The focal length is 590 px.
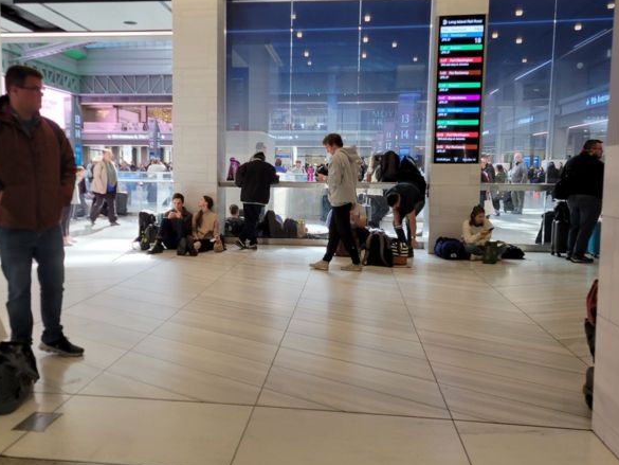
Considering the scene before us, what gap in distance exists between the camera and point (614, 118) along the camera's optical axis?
120 inches

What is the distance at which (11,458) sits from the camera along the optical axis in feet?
8.25

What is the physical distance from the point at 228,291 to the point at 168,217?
360 cm

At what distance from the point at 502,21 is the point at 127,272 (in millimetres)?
7942

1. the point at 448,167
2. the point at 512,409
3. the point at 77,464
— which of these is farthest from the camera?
the point at 448,167

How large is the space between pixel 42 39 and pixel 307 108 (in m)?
6.56

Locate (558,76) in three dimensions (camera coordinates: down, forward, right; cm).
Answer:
(-281, 1092, 448)

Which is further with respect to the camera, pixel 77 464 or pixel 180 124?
pixel 180 124

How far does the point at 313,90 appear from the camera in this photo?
11.3 metres

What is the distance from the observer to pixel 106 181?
13.0 metres

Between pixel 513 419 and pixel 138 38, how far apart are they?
1201 centimetres

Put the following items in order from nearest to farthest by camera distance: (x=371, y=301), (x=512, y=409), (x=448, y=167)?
(x=512, y=409) < (x=371, y=301) < (x=448, y=167)

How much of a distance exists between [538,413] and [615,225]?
109 centimetres

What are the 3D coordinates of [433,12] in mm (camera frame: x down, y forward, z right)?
(-3727, 10091, 2086)

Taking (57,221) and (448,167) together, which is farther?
(448,167)

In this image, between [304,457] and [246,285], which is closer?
[304,457]

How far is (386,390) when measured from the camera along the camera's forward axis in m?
3.52

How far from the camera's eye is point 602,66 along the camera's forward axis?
35.7ft

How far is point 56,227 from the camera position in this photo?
12.4 ft

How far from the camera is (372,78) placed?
11.2 m

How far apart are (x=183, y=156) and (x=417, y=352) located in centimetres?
700

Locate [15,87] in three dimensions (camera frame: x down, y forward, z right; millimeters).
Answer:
(-878, 3449, -1780)

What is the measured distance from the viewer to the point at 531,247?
1030 cm
